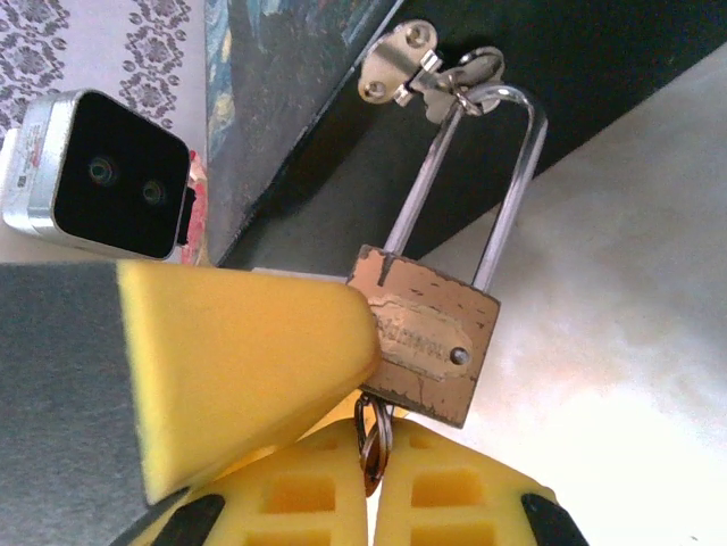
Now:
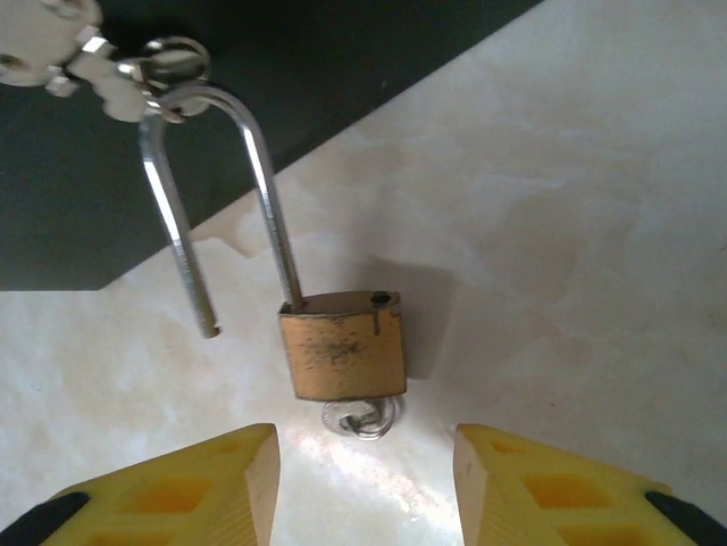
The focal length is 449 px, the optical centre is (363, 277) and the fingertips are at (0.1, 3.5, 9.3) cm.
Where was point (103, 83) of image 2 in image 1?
[429, 92]
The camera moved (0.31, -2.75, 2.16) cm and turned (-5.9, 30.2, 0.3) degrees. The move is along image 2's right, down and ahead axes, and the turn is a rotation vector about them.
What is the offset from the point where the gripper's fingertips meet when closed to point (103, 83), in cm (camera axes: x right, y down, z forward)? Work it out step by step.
Match in image 1: (429, 92)
Lens distortion: small
Without the rotation = (429, 92) rotated by (5.9, -30.2, -0.3) degrees = (179, 20)
Disparity in x = 179 - 103 = 76 px
Pixels from centre = 179 - 363 = -184 px
Depth = (focal length · move right - pixels from centre · move ahead) / disparity = (449 · 0.31 - (-184) · 2.16) / 76 = (139.19 - (-397.44)) / 76 = 536.63 / 76 = 7.1 cm
Right of the camera = (x - centre x) · depth / focal length = (103 - 363) · 7.1 / 449 = -4.1 cm
Down from the camera = (y - centre y) · depth / focal length = (83 - 277) · 7.1 / 449 = -3.1 cm
Offset = (right, down, depth) - fingertips = (-4.1, -3.1, 7.1) - (0.1, 3.5, 9.3) = (-4.2, -6.6, -2.2) cm
Between the fingers? no
